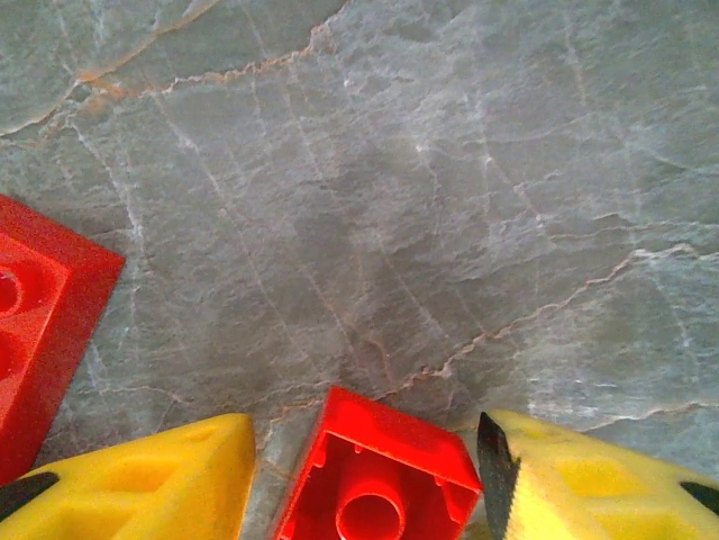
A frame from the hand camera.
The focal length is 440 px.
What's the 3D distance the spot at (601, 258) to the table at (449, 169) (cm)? Approx. 3.9 cm
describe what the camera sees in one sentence Two yellow gripper fingers sit on either side of a red toy brick on a grey veined stone-look surface, with another red piece at the left edge.
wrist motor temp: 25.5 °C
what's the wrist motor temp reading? The wrist motor is reading 25.5 °C.
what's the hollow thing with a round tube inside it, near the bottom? An upturned red toy brick
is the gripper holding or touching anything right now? Not clearly; a red brick is between the fingers
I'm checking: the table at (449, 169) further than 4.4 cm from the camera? Yes
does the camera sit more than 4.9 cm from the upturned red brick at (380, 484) Yes
